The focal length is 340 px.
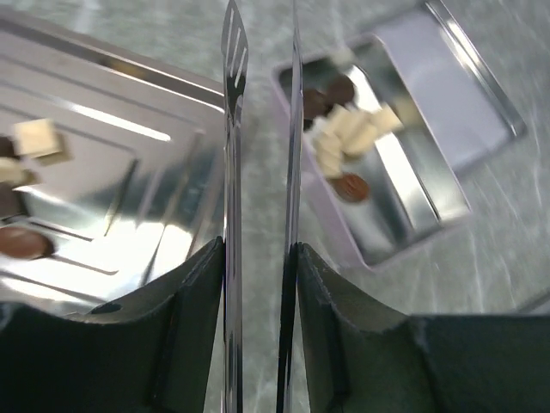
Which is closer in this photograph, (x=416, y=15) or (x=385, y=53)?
(x=385, y=53)

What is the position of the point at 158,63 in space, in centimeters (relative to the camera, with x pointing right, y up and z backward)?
(-10.7, 13.5, -31.1)

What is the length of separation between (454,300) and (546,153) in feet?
0.68

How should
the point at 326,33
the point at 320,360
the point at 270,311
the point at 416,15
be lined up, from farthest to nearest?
1. the point at 416,15
2. the point at 326,33
3. the point at 270,311
4. the point at 320,360

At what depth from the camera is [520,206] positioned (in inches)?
14.10

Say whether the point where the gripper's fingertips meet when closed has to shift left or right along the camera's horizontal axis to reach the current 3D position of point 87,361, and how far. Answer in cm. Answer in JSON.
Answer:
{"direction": "left", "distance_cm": 2.1}

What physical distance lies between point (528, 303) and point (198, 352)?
372 mm

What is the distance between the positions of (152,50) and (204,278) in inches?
11.55

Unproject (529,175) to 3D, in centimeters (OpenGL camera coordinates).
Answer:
(28.3, 3.7, -36.8)

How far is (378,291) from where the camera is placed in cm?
31.5

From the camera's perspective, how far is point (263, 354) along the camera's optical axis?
0.29 meters

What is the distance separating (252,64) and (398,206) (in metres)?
0.20

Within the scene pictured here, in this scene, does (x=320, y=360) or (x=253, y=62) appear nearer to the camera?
(x=320, y=360)

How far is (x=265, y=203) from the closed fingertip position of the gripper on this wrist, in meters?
0.17

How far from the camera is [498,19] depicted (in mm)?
402

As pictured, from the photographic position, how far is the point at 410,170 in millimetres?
340

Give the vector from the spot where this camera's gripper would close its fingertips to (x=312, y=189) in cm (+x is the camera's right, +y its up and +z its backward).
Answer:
(4.0, 3.5, -15.2)

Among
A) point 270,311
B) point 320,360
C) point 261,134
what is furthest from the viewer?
point 261,134

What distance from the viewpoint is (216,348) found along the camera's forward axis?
11.16 inches

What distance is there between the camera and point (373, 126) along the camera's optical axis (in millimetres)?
323

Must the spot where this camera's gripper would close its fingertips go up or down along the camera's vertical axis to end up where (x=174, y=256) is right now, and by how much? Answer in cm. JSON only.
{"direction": "down", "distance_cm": 2.4}

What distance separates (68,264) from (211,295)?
8.52 inches

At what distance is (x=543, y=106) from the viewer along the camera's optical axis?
389 millimetres

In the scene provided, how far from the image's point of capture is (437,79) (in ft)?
1.22

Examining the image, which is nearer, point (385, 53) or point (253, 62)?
point (385, 53)

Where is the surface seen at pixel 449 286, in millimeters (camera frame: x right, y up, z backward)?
(172, -76, -328)

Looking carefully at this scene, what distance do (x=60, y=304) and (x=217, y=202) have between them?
151 millimetres
